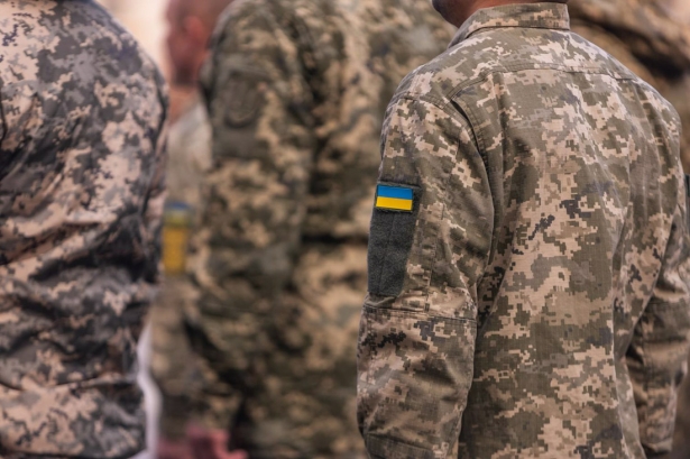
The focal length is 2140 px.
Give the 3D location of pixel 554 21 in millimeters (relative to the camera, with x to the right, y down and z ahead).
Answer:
(311, -308, 3168)

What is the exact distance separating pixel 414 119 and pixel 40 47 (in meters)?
0.87

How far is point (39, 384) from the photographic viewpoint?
3.58 metres

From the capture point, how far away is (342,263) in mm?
4895

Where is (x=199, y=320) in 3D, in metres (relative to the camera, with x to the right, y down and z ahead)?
(-0.32, 0.20, 4.73)

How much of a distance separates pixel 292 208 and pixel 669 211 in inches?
62.0

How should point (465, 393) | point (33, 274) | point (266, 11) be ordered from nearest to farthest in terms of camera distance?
point (465, 393) < point (33, 274) < point (266, 11)

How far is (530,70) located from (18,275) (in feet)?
3.22

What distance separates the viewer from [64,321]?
362 centimetres

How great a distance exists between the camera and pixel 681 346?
3432 millimetres

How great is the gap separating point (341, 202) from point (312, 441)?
56cm

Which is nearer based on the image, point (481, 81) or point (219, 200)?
point (481, 81)

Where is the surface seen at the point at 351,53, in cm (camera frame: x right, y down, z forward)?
(2, -39, 479)

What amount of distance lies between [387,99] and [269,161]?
389 mm

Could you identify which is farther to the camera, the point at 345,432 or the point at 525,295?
the point at 345,432

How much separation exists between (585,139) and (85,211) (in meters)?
0.99

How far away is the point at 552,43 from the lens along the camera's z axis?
123 inches

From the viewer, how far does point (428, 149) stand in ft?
9.40

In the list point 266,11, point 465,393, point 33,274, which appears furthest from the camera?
point 266,11

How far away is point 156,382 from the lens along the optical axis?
7.74m

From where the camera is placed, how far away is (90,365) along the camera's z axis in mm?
3734

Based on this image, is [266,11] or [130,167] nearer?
[130,167]

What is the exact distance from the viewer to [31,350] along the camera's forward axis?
356cm
